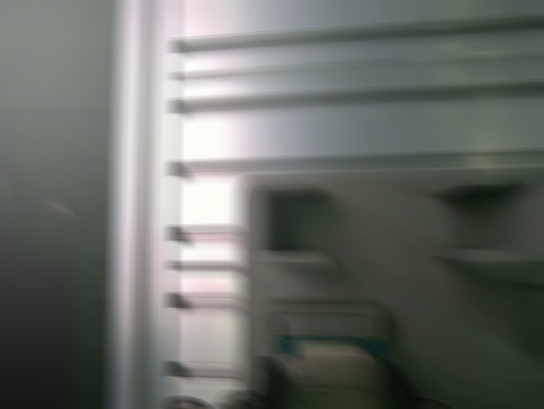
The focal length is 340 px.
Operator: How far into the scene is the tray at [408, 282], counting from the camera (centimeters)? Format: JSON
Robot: {"result_cm": 18.9}
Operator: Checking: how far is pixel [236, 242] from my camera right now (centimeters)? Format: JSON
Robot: {"result_cm": 20.3}
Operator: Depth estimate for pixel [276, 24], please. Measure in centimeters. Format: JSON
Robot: {"result_cm": 20.6}
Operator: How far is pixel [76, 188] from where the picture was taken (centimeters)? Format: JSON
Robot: {"result_cm": 114.2}
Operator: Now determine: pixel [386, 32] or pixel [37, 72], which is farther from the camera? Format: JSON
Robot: {"result": "pixel [37, 72]"}
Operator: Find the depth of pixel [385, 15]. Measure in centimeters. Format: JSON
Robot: {"result_cm": 20.0}
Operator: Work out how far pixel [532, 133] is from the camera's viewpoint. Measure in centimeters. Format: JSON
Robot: {"result_cm": 19.3}
